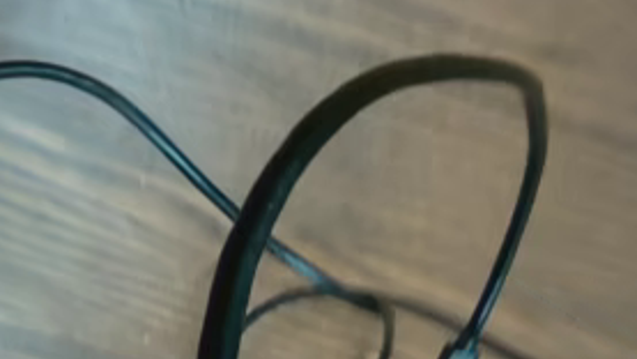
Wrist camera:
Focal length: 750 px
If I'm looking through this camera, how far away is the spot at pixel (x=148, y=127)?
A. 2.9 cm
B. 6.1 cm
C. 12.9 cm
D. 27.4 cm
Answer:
D
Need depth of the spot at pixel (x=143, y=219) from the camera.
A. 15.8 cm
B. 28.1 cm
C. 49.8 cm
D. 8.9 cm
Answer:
B
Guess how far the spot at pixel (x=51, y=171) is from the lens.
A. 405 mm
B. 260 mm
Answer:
B
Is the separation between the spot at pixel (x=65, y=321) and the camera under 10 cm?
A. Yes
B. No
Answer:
B
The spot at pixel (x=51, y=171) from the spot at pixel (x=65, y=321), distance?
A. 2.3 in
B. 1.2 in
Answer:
A
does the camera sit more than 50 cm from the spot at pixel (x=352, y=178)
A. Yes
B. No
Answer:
B
